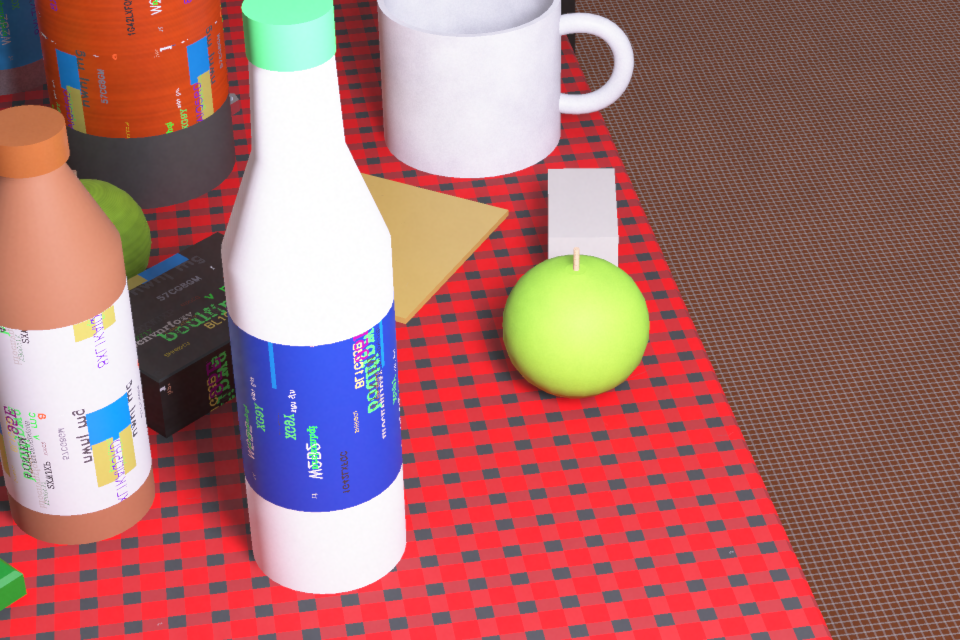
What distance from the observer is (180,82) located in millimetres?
1001

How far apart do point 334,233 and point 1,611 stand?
0.205 meters

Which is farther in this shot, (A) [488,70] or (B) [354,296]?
(A) [488,70]

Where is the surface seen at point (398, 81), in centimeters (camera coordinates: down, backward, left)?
(-11.8, -103.8, 4.0)

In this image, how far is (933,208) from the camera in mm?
2643

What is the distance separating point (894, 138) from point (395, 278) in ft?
6.316

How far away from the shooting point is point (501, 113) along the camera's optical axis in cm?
103.1

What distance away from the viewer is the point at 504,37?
3.309 feet

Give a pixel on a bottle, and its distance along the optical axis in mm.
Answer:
(65, 347), 772 mm

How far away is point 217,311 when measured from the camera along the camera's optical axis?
902 millimetres

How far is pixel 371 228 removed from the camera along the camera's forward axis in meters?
0.729

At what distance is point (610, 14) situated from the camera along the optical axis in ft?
10.197

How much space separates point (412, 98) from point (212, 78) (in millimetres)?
98

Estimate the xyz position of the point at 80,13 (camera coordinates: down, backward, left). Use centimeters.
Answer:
(-14.2, -97.3, 18.5)

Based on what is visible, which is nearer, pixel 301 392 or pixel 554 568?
pixel 301 392

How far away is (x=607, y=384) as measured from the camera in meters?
0.876

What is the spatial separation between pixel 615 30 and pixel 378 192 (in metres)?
0.142

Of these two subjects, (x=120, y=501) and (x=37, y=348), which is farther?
(x=120, y=501)
